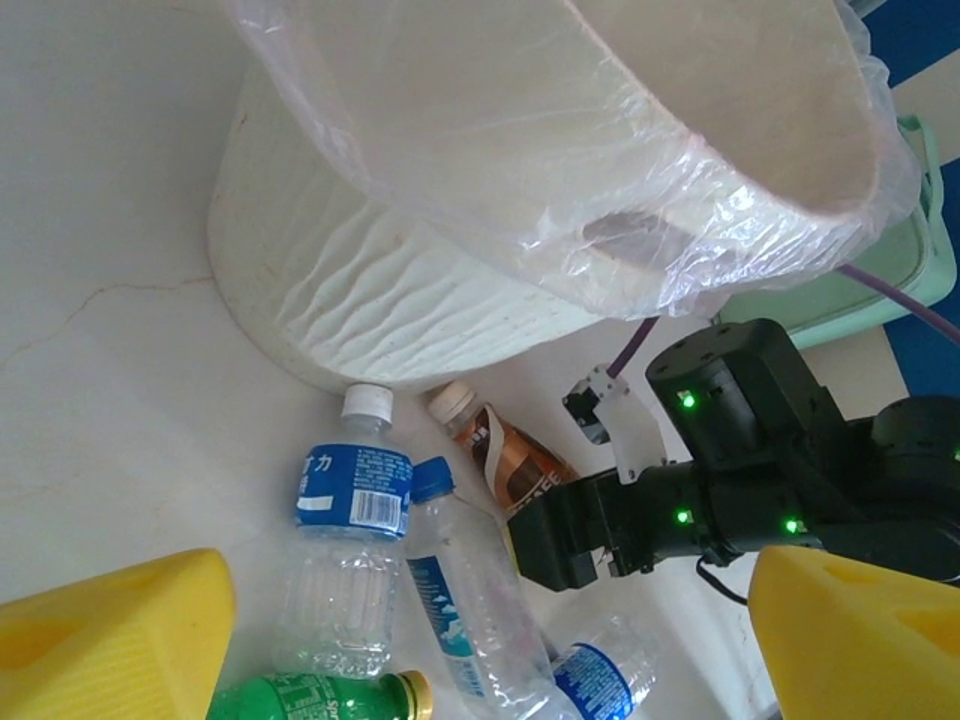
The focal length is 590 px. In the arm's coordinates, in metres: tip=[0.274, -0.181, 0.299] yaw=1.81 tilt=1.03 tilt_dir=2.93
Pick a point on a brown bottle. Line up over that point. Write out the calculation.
Brown bottle: pixel (518, 468)
Spot straight below the gripper: (167, 615)
Gap right in the picture ≈ 0.192 m
Gap up in the picture ≈ 0.094 m
Picture right, in the arm's axes = (cos(yaw), sin(yaw)) = (cos(1.81), sin(1.81)) = (-0.237, 0.972)
Picture up, in the arm's axes = (-sin(yaw), cos(yaw)) = (-0.972, -0.237)
Move = gap right · picture right + gap up · picture up = 0.192 · (-0.237, 0.972) + 0.094 · (-0.972, -0.237) = (-0.137, 0.164) m
Target = tip + move = (0.274, -0.181) + (-0.137, 0.164) = (0.137, -0.017) m
Length of the move = √((-0.137)² + 0.164²) = 0.214 m
Lined up already (within 0.02 m)? 0.214 ≥ 0.02, so no
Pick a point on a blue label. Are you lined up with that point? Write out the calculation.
Blue label: pixel (354, 486)
Spot straight below the gripper: (167, 615)
Gap right in the picture ≈ 0.070 m
Gap up in the picture ≈ 0.065 m
Picture right, in the arm's axes = (cos(yaw), sin(yaw)) = (cos(1.81), sin(1.81)) = (-0.237, 0.972)
Picture up, in the arm's axes = (-sin(yaw), cos(yaw)) = (-0.972, -0.237)
Move = gap right · picture right + gap up · picture up = 0.070 · (-0.237, 0.972) + 0.065 · (-0.972, -0.237) = (-0.080, 0.053) m
Target = tip + move = (0.274, -0.181) + (-0.080, 0.053) = (0.194, -0.128) m
Length of the move = √((-0.080)² + 0.053²) = 0.096 m
Lined up (within 0.02 m)? 0.096 ≥ 0.02, so no
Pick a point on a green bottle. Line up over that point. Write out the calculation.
Green bottle: pixel (288, 696)
Spot straight below the gripper: (167, 615)
Gap right in the picture ≈ 0.051 m
Gap up in the picture ≈ -0.035 m
Picture right, in the arm's axes = (cos(yaw), sin(yaw)) = (cos(1.81), sin(1.81)) = (-0.237, 0.972)
Picture up, in the arm's axes = (-sin(yaw), cos(yaw)) = (-0.972, -0.237)
Move = gap right · picture right + gap up · picture up = 0.051 · (-0.237, 0.972) + (-0.035) · (-0.972, -0.237) = (0.022, 0.058) m
Target = tip + move = (0.274, -0.181) + (0.022, 0.058) = (0.296, -0.123) m
Length of the move = √(0.022² + 0.058²) = 0.062 m
Lined up already (within 0.02 m)? 0.062 ≥ 0.02, so no
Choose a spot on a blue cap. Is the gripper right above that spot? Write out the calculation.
Blue cap: pixel (431, 476)
Spot straight below the gripper: (167, 615)
Gap right in the picture ≈ 0.131 m
Gap up in the picture ≈ 0.083 m
Picture right, in the arm's axes = (cos(yaw), sin(yaw)) = (cos(1.81), sin(1.81)) = (-0.237, 0.972)
Picture up, in the arm's axes = (-sin(yaw), cos(yaw)) = (-0.972, -0.237)
Move = gap right · picture right + gap up · picture up = 0.131 · (-0.237, 0.972) + 0.083 · (-0.972, -0.237) = (-0.112, 0.108) m
Target = tip + move = (0.274, -0.181) + (-0.112, 0.108) = (0.162, -0.073) m
Length of the move = √((-0.112)² + 0.108²) = 0.156 m
Lined up (within 0.02 m)? 0.156 ≥ 0.02, so no
